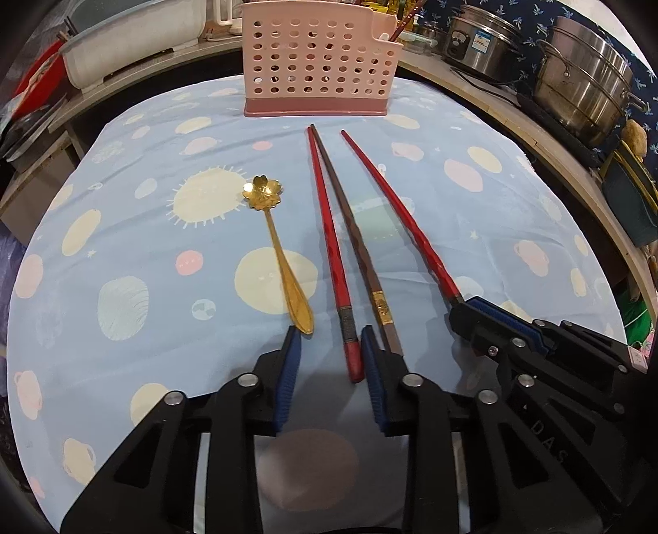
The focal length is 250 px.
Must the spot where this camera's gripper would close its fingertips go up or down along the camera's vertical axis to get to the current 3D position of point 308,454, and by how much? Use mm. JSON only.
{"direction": "down", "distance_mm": 54}

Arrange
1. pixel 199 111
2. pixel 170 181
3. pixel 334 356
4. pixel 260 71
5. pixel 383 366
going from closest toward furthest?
pixel 383 366 < pixel 334 356 < pixel 170 181 < pixel 260 71 < pixel 199 111

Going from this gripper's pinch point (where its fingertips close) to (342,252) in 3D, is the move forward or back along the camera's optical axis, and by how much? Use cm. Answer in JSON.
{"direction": "forward", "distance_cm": 2.8}

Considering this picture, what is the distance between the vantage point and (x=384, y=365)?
90mm

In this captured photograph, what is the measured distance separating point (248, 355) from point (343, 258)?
80mm

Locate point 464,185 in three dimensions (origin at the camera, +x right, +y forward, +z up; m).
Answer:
(0.136, 0.219, 0.082)

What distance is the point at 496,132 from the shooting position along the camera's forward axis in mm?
343

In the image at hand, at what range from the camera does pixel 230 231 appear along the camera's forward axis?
159 mm

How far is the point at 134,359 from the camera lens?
0.347 feet

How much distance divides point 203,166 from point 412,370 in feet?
0.741

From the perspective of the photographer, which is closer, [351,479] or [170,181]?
[351,479]

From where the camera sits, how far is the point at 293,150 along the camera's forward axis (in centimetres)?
21.5

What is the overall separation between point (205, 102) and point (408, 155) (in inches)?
11.51

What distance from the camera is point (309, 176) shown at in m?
0.196

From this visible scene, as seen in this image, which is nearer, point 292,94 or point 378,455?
point 378,455

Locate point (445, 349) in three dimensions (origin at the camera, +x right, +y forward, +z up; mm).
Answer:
(66, 129, -48)

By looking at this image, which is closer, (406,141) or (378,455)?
(378,455)

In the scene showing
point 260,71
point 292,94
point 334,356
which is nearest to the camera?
point 334,356

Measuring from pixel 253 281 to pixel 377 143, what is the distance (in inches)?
7.47

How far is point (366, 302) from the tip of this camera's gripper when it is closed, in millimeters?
28

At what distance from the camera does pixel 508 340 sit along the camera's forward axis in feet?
0.310

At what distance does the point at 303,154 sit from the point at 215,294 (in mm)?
147

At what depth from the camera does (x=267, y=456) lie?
93 millimetres

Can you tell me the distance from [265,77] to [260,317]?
255 millimetres

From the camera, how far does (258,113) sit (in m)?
0.251

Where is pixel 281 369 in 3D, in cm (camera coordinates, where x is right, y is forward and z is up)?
(-1.8, 8.6, -3.7)

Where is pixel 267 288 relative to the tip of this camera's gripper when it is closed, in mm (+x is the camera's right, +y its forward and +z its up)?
(-35, 10, 22)
